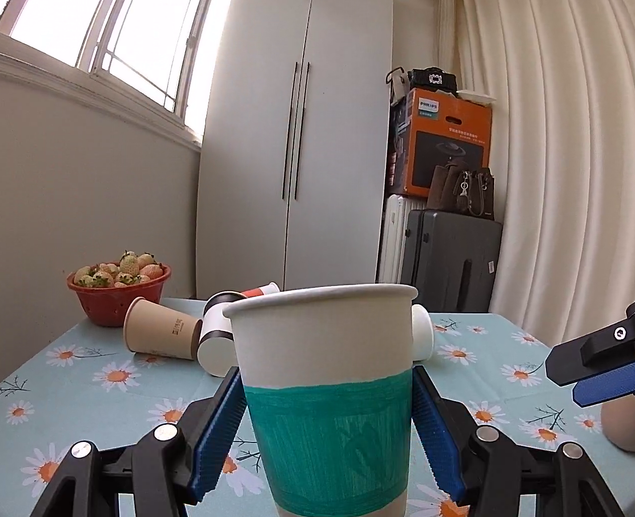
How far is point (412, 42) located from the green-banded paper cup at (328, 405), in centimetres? Around 215.8 cm.
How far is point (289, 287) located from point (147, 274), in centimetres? Around 125.6 cm.
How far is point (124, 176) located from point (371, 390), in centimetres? Around 110.1 cm.
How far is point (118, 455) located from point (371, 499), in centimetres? Around 8.1 cm.
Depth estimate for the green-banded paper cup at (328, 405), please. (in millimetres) Approximately 80 mm.
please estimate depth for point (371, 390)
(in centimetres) It's roughly 8.2 cm from the lens.
